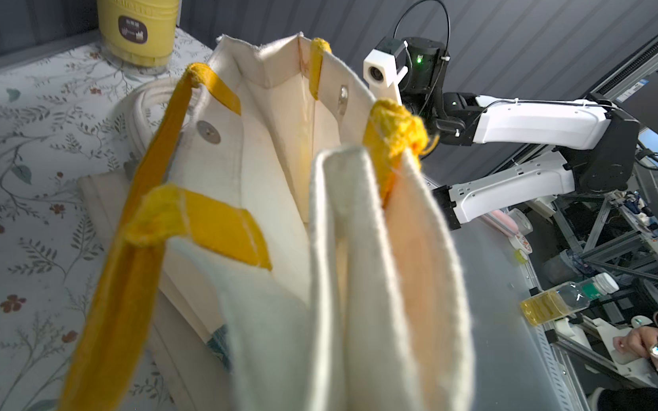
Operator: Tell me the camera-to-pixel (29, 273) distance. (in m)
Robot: ~0.302m
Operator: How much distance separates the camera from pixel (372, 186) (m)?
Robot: ~0.072m
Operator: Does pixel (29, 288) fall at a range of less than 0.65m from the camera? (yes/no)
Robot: yes
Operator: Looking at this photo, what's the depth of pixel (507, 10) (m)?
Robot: ~0.549m
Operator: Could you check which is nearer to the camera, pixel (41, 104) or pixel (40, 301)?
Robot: pixel (40, 301)
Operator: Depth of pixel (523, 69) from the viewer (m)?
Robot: ~0.614m
